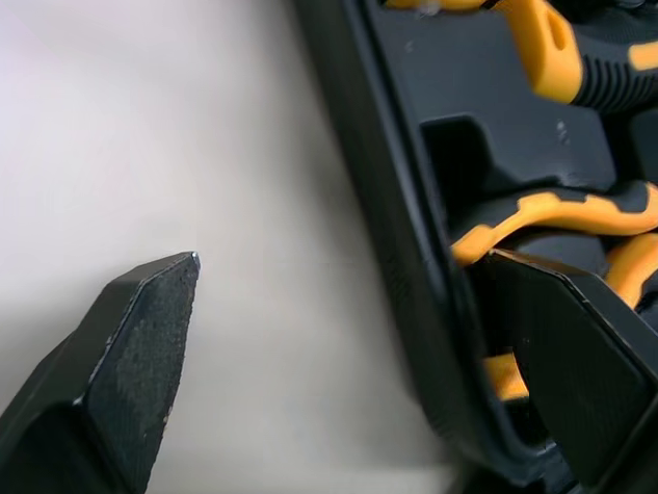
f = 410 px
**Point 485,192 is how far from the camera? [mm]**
About 104 millimeters.

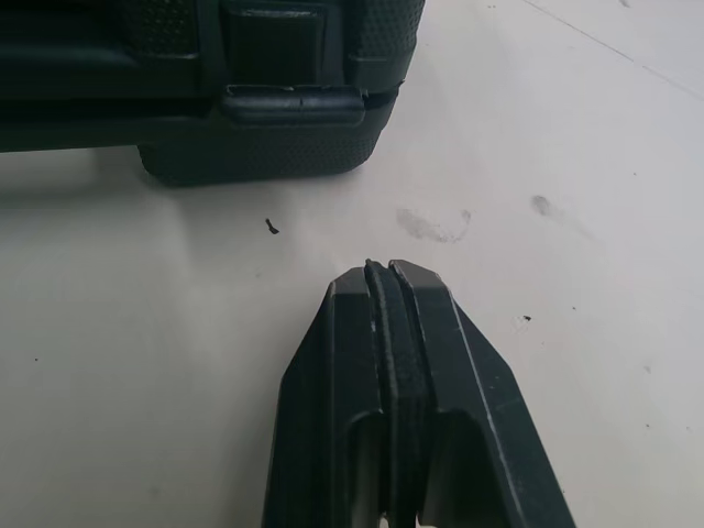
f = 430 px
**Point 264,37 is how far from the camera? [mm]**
About 85 millimeters.

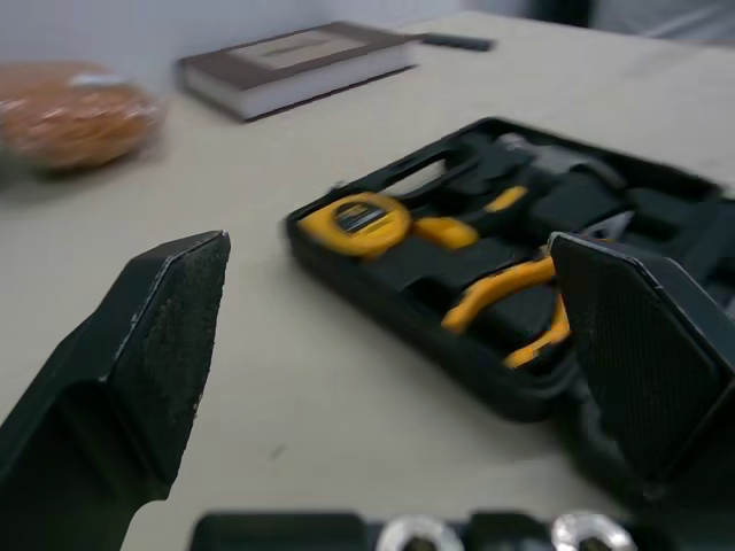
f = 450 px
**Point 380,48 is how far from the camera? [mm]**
About 546 millimeters.

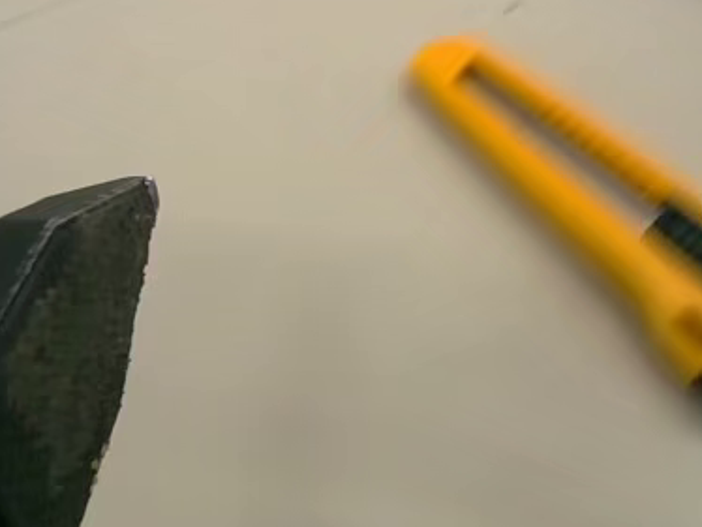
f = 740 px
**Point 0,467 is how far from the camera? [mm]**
About 62 millimeters.

